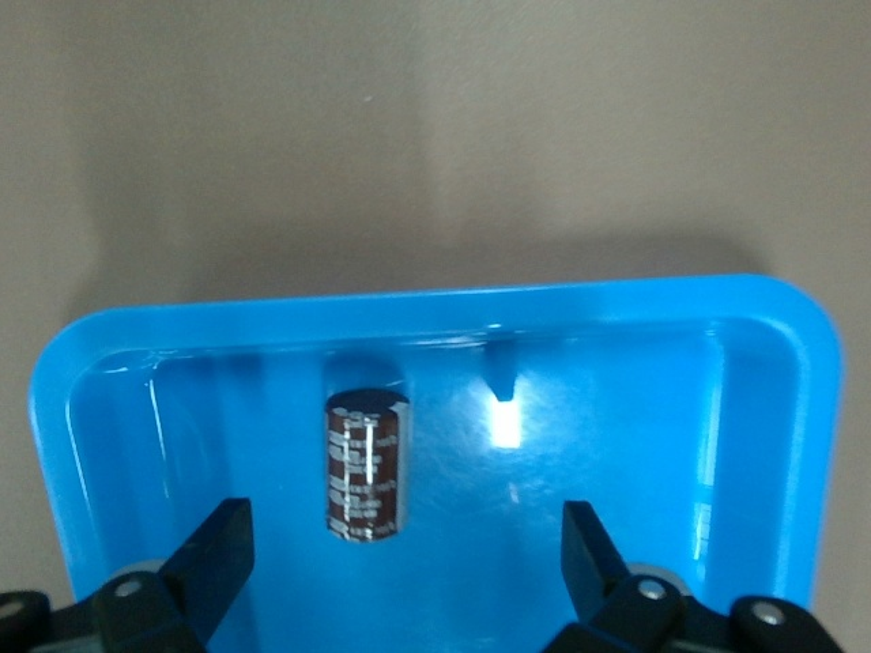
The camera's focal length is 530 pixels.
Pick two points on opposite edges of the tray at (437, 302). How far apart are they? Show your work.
True size ≈ 26.3 cm
Edges: (49, 496), (831, 452)
Size in the image = √((831 − 49)² + (496 − 452)²) = 783 px
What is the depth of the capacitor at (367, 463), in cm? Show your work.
True size ≈ 5.3 cm
Edges: (367, 388), (367, 542)
Size in the image = 542 − 388 = 154 px
Depth = focal length × true size ÷ size in the image = 530 × 5.3 ÷ 154 = 18.2 cm
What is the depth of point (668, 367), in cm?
19.9
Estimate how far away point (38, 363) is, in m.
0.162
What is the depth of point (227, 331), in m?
0.162
